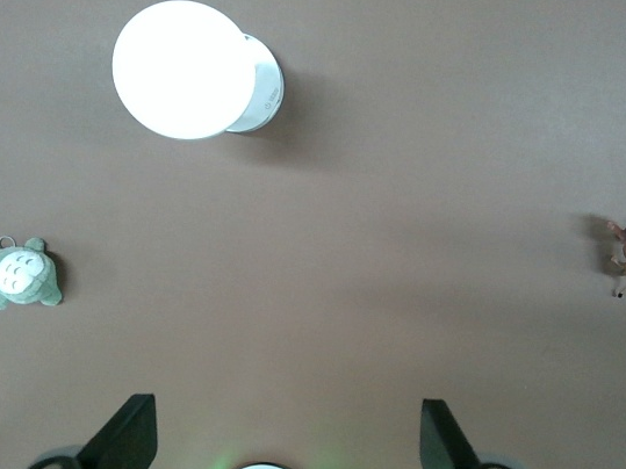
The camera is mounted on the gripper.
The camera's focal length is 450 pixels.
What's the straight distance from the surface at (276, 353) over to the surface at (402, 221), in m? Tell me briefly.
The real-world distance between the surface at (276, 353) and the surface at (402, 221) is approximately 0.268 m.
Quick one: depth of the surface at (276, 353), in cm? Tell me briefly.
The range from the camera to the surface at (276, 353) is 66.7 cm.
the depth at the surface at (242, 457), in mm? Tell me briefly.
The depth of the surface at (242, 457) is 706 mm.
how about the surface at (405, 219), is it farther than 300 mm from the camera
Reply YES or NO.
YES.
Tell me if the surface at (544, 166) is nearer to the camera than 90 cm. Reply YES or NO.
YES.
